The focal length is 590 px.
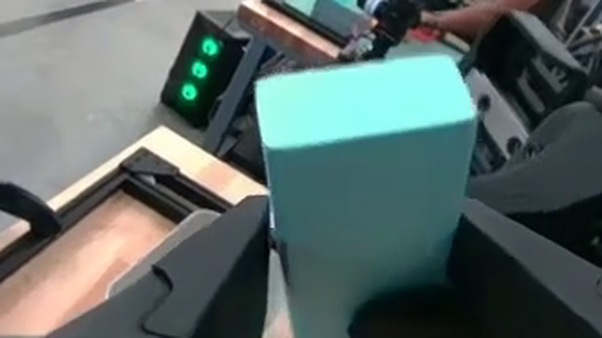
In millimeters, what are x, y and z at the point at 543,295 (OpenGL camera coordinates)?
(31, -16, -75)

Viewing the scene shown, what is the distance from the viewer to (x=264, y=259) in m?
0.10

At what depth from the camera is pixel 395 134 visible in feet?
0.27

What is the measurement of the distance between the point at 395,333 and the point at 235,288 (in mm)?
44

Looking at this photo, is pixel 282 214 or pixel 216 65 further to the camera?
pixel 216 65

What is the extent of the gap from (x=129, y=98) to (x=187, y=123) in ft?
0.92

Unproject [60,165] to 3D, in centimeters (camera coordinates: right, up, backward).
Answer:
(-84.5, 1.6, -208.3)

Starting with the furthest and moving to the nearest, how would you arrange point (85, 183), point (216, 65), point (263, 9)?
point (216, 65)
point (263, 9)
point (85, 183)

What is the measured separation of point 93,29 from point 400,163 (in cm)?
322.1

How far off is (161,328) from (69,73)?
2756mm

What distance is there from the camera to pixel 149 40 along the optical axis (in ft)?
10.58

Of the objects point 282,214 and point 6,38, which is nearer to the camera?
point 282,214

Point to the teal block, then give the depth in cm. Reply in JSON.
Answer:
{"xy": [364, 172], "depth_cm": 8.6}

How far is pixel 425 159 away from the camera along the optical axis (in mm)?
85

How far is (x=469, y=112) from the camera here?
8.1 cm

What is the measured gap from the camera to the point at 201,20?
2.57 metres

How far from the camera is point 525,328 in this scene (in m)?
0.08

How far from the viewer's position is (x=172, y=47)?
3266mm
